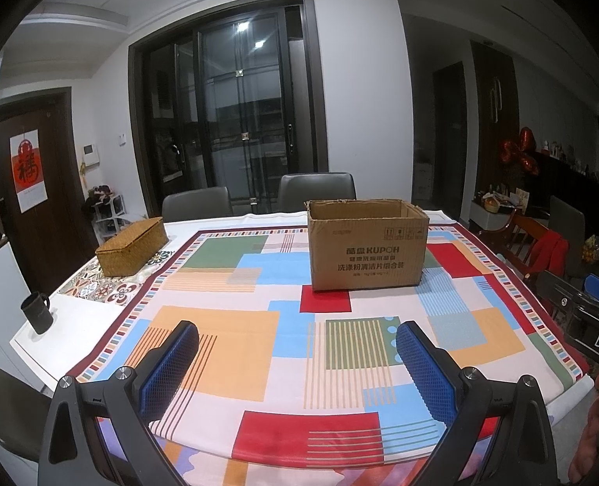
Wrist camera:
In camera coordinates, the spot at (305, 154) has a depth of 1.64 meters.
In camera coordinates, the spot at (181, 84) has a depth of 1.48 meters.
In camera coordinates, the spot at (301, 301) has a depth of 0.46 meters.
